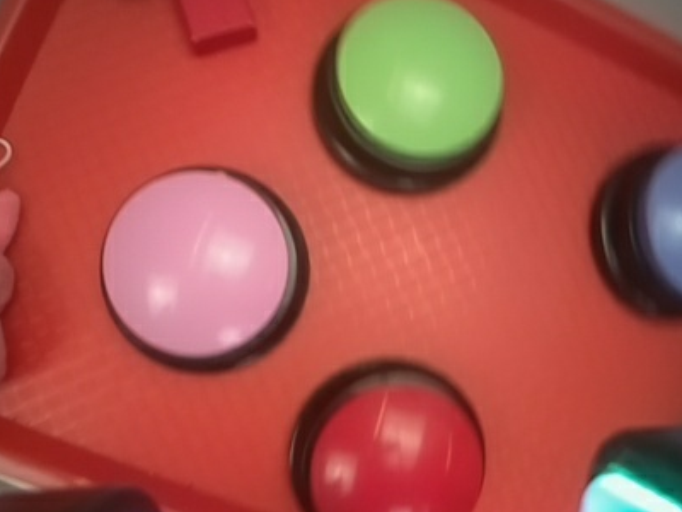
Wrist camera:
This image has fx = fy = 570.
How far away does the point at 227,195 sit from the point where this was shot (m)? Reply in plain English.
The point at 227,195 has a depth from the camera of 0.222 m.

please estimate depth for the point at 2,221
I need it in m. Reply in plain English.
The camera is separated from the point at 2,221 by 0.238 m.

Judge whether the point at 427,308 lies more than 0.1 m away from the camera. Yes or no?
yes

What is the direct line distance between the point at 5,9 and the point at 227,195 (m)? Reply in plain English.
In the real scene, the point at 5,9 and the point at 227,195 are separated by 0.127 m, point to point.

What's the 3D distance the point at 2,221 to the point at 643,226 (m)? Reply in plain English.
Measured in 3D, the distance from the point at 2,221 to the point at 643,226 is 0.272 m.

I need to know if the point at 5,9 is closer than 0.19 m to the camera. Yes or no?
no

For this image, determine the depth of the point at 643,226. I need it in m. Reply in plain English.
The point at 643,226 lies at roughly 0.238 m from the camera.

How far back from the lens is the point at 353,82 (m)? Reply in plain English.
The distance from the camera to the point at 353,82 is 0.233 m.

